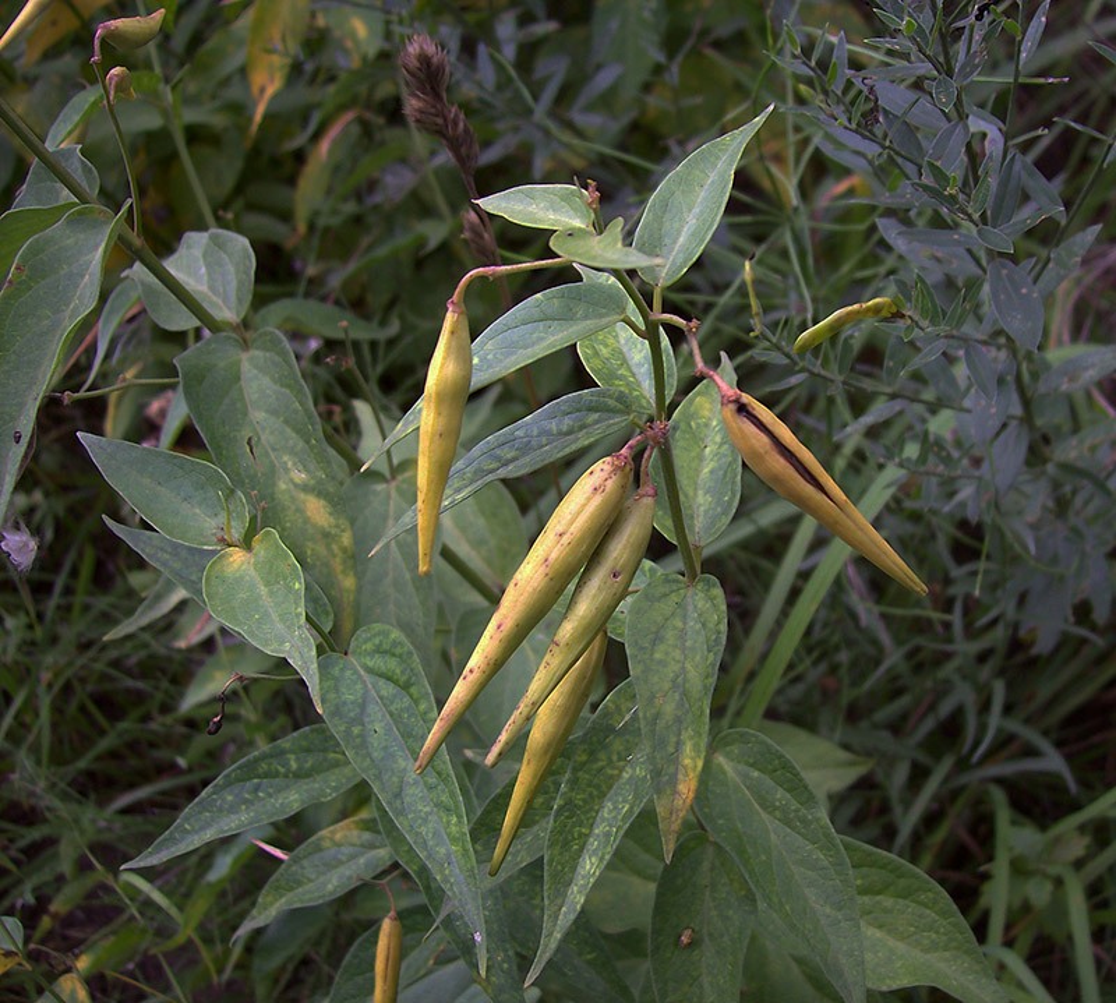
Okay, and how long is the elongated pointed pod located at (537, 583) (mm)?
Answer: 58
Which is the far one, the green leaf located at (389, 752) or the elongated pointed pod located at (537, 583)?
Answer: green leaf
